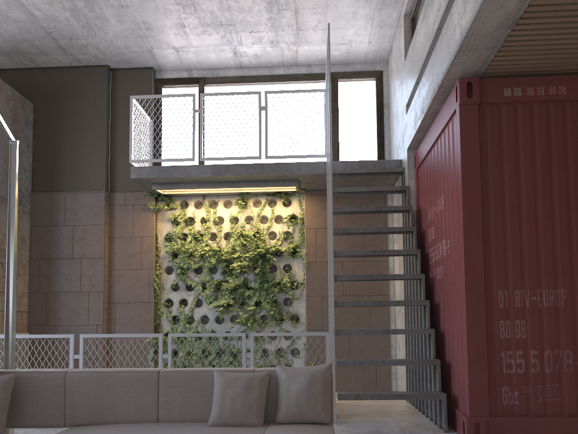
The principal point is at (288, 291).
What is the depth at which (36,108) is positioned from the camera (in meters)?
7.67

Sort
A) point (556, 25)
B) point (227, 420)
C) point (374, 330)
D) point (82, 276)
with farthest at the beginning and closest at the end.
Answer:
point (82, 276)
point (374, 330)
point (556, 25)
point (227, 420)

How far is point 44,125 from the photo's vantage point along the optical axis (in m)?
7.64

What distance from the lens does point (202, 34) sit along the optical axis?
22.6 feet

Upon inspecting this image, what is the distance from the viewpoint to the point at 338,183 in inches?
279

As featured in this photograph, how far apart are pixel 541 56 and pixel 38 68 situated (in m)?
7.17

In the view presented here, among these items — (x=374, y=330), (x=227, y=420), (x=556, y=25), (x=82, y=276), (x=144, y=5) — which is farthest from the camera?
(x=82, y=276)

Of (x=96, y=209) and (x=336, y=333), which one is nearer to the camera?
(x=336, y=333)

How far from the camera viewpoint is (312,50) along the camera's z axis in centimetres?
730

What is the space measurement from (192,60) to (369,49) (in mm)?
2674

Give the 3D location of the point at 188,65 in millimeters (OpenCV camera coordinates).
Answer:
(-1558, -3515, 7695)

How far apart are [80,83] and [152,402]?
6389 millimetres

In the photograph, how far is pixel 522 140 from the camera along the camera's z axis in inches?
167

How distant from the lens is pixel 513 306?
4157 mm

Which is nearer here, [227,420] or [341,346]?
[227,420]

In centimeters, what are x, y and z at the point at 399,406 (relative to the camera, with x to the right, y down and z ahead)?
(132, 137, 591)

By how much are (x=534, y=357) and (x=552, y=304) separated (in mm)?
475

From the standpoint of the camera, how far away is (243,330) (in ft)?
24.6

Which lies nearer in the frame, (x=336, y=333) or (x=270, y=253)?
(x=336, y=333)

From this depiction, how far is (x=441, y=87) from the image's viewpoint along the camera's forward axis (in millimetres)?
4573

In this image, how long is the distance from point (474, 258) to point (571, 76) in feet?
5.85

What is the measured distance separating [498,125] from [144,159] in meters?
4.51

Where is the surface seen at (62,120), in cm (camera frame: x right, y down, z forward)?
(-349, -264, 763)
